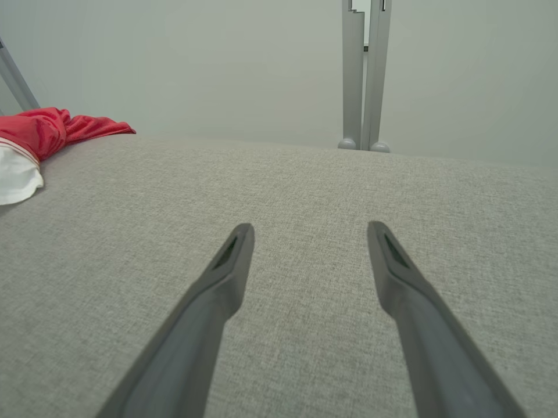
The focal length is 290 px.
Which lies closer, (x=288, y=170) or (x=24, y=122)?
(x=288, y=170)

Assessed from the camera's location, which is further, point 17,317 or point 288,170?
point 288,170

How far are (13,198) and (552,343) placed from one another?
1.345ft

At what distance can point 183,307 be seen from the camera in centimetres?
7.4

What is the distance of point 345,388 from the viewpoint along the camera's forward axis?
11.9cm

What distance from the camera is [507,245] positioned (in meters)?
0.17

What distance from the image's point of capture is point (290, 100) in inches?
24.05

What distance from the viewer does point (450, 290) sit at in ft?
0.48

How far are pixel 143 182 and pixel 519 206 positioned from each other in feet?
1.04

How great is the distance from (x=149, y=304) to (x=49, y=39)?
37.18 inches

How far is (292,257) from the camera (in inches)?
7.06

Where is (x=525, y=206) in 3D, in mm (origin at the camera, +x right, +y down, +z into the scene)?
(181, -2, 195)

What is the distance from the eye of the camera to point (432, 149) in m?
0.54

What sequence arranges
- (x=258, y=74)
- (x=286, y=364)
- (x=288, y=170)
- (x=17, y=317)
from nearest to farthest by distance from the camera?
(x=286, y=364), (x=17, y=317), (x=288, y=170), (x=258, y=74)

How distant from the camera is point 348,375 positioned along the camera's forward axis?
0.12m

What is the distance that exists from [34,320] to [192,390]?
0.17m

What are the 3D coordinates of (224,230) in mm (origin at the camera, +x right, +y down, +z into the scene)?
(-39, 15, 208)

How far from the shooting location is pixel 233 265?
8.7cm

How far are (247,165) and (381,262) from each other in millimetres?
221

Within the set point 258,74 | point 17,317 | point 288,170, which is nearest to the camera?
point 17,317

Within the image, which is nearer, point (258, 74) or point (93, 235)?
point (93, 235)

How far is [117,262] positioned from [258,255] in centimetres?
9.4

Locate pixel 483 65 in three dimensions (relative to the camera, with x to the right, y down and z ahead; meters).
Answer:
(0.329, -0.232, 0.429)
